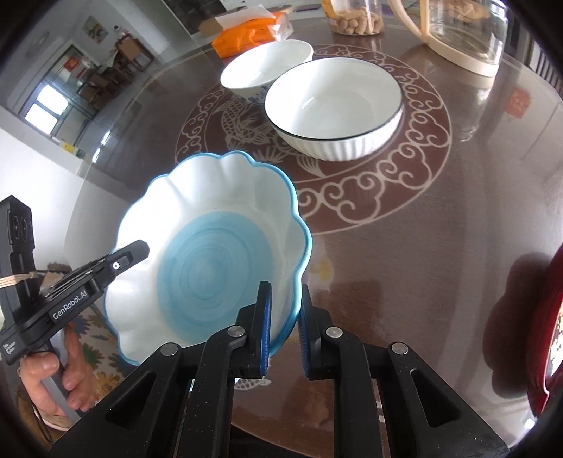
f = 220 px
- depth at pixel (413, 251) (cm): 14.0
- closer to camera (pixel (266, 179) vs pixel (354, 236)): pixel (266, 179)
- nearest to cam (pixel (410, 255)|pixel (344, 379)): pixel (344, 379)
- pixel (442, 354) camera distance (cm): 10.9
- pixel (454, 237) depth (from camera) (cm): 13.0
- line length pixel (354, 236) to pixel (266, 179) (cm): 7.9
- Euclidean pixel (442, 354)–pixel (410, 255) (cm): 8.4
